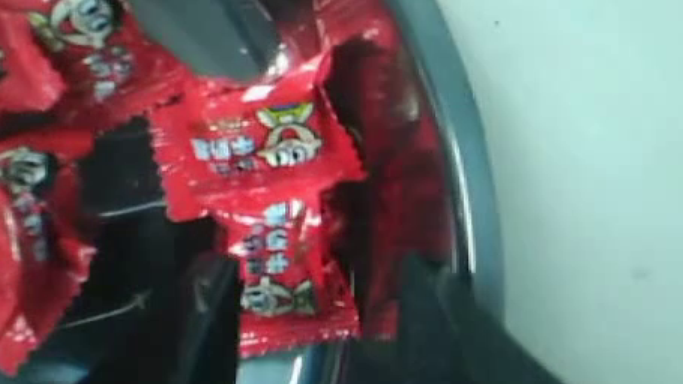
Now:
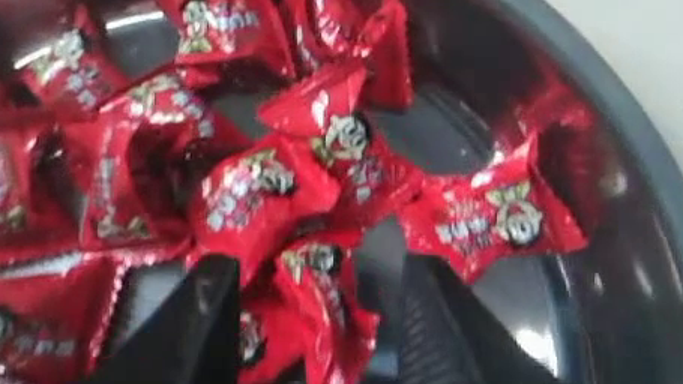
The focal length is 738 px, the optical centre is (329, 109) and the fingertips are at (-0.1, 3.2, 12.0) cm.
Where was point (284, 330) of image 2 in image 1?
out of view
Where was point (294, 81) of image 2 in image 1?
out of view
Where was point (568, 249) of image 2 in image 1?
[342, 181]
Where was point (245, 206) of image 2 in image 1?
out of view
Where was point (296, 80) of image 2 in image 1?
out of view
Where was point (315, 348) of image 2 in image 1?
[3, 282]
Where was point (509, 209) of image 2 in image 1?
[283, 132]
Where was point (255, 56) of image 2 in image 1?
out of view
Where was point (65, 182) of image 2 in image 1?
out of view
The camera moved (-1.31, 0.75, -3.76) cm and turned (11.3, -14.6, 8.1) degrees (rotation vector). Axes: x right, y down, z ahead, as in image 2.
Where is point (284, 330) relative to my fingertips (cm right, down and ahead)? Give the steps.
Same point in image 1: out of view, so can't triangulate
Estimated depth ≈ 17.8 cm
Right of the camera = (x − centre x) × depth ÷ focal length = (284 − 329) × 17.8 ÷ 738 = -1.1 cm
Down from the camera = (y − centre y) × depth ÷ focal length = (330 − 109) × 17.8 ÷ 738 = 5.3 cm
From the fingertips = (right, down, depth) − fingertips = (-1.1, 5.3, 17.8) − (-0.1, 3.2, 12.0) = (-1.0, 2.1, 5.8) cm
Would closing now pinch that exact spot? no
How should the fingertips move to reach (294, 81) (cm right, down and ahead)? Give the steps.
Same point in image 1: out of view, so can't triangulate
Estimated depth ≈ 18.9 cm
Right of the camera = (x − centre x) × depth ÷ focal length = (294 − 329) × 18.9 ÷ 738 = -0.9 cm
Down from the camera = (y − centre y) × depth ÷ focal length = (81 − 109) × 18.9 ÷ 738 = -0.7 cm
From the fingertips = (right, down, depth) − fingertips = (-0.9, -0.7, 18.9) − (-0.1, 3.2, 12.0) = (-0.8, -3.9, 6.9) cm
Would closing now pinch that exact spot? no
